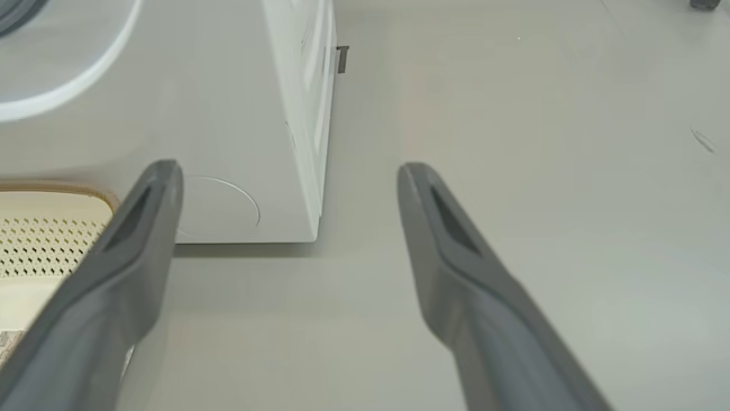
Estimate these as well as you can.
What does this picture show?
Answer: A gripper's two grey fingers reach over a pale grey floor, with the lower part of a white front-loading washing machine and a cream perforated basket on the left.
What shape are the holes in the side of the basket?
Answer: They are small and roughly diamond-shaped or oval.
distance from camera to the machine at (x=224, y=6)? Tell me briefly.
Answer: Looks like 39.6 centimeters.
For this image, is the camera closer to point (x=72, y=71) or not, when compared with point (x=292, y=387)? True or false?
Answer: true
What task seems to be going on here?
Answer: It may be a laundry task, though the gripper isn't holding anything yet.
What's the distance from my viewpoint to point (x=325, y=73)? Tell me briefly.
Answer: Looks like 73.3 centimeters.
